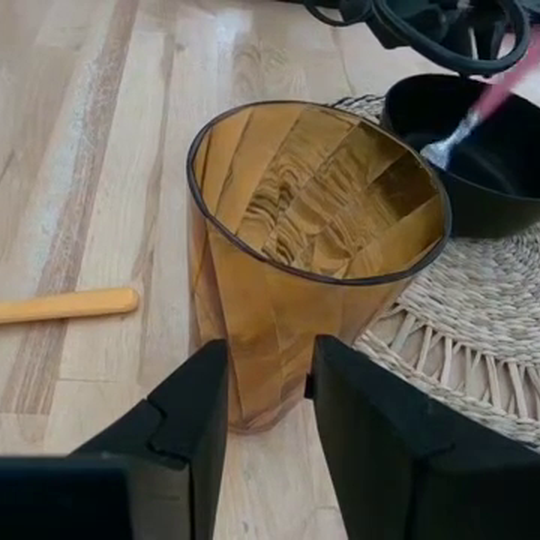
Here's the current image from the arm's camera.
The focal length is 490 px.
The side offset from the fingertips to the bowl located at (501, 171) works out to 9.4 in to the right.
